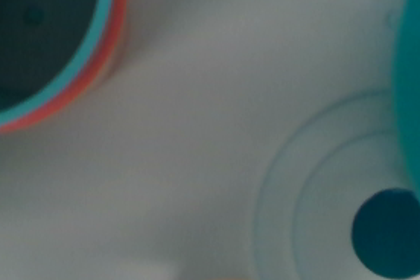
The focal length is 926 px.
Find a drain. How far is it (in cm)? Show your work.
Location: (396, 233)
Endpoints: (369, 198), (415, 276)
Apparent size = √((415 - 369)² + (276 - 198)²) = 91 px
Real size ≈ 1.8 cm
Distance from the camera = focal length · real size / apparent size = 926 · 1.8 / 91 = 18.3 cm
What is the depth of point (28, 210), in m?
0.183
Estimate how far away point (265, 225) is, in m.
0.185
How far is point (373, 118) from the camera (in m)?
0.186
